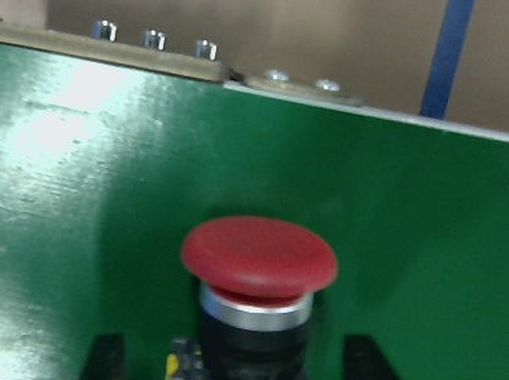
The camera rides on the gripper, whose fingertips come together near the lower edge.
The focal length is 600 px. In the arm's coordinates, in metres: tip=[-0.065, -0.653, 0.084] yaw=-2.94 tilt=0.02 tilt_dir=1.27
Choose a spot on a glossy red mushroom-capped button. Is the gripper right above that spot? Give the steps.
Glossy red mushroom-capped button: pixel (248, 256)
Going straight down, the gripper lands at: (241, 364)
Offset right in the picture ≈ 0.002 m
Offset up in the picture ≈ 0.030 m
Picture right, in the arm's axes = (cos(yaw), sin(yaw)) = (cos(-2.94), sin(-2.94)) = (-0.980, -0.200)
Picture up, in the arm's axes = (-sin(yaw), cos(yaw)) = (0.200, -0.980)
Move = offset right × picture right + offset up × picture up = 0.002 × (-0.980, -0.200) + 0.030 × (0.200, -0.980) = (0.004, -0.030) m
New position = tip + move = (-0.065, -0.653) + (0.004, -0.030) = (-0.061, -0.683) m
Distance to move = √(0.004² + (-0.030)²) = 0.030 m
Lined up (within 0.02 m)? 0.030 ≥ 0.02, so no
